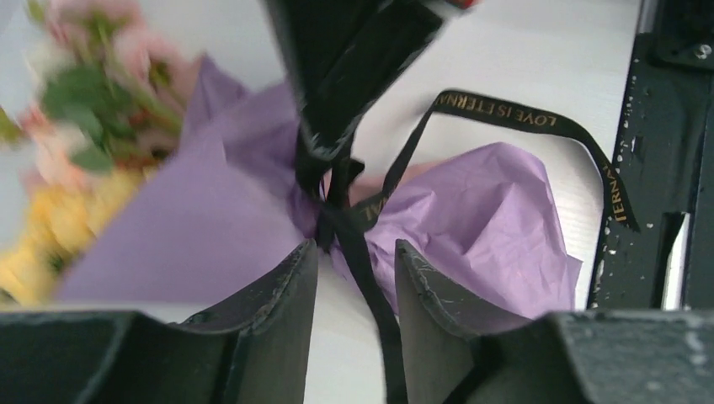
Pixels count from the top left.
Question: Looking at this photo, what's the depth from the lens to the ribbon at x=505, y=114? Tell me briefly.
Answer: That's 33.0 centimeters.

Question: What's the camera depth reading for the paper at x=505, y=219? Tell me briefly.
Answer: About 25.9 centimeters from the camera.

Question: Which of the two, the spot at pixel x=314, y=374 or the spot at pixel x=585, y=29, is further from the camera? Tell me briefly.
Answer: I think the spot at pixel x=585, y=29.

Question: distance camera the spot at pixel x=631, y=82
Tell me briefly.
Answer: About 32.8 centimeters.

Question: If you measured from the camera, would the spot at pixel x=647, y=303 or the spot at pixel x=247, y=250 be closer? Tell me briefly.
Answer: The spot at pixel x=247, y=250 sits closer.

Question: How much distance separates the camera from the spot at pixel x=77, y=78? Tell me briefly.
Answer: Estimated at 32.6 centimeters.

